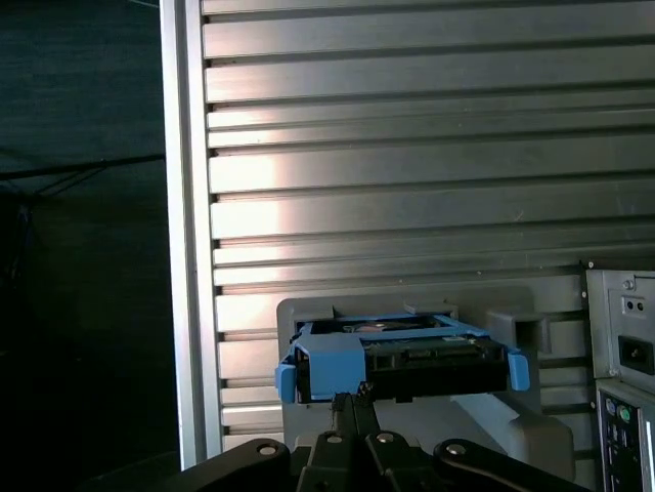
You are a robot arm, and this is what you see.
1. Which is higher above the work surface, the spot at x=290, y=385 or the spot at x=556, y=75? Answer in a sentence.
The one that's higher is the spot at x=290, y=385.
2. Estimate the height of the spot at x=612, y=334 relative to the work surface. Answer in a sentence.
Measured up from the work surface, the spot at x=612, y=334 is at 0.020 meters.
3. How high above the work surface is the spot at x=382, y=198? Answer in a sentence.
Relative to the work surface, the height of the spot at x=382, y=198 is 0.000 meters.
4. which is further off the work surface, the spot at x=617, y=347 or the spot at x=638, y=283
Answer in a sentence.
Of the spot at x=617, y=347 and the spot at x=638, y=283, the spot at x=638, y=283 is higher.
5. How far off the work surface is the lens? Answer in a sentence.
The lens's height over the work surface is 0.346 meters.
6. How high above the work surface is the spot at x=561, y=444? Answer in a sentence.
Relative to the work surface, the height of the spot at x=561, y=444 is 0.144 meters.
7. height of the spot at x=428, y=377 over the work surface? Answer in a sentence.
Measured up from the work surface, the spot at x=428, y=377 is at 0.154 meters.
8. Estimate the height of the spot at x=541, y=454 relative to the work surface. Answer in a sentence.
The spot at x=541, y=454 is 0.145 meters above the work surface.
